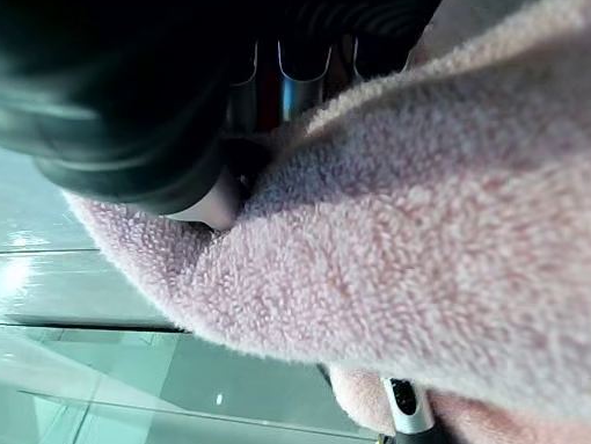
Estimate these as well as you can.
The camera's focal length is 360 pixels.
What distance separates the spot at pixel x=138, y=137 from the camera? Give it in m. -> 0.059 m
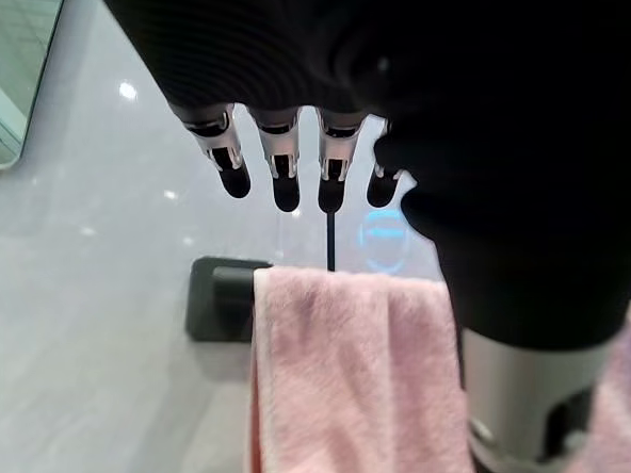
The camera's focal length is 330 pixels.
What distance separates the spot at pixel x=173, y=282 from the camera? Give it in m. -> 0.237 m
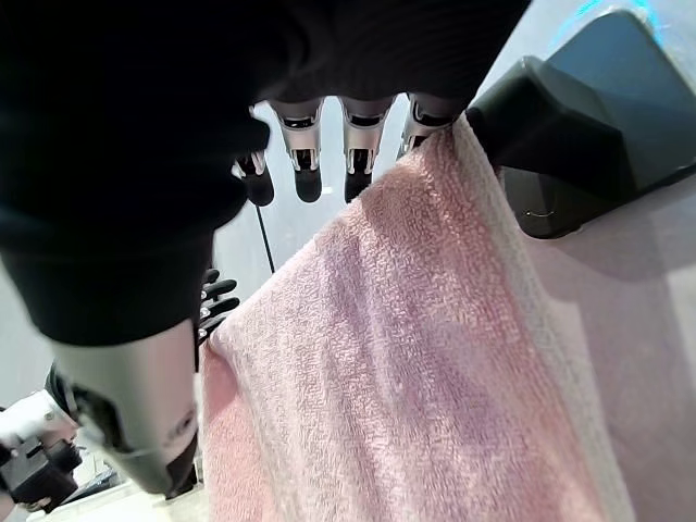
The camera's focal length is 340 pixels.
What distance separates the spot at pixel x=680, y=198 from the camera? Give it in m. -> 0.127 m
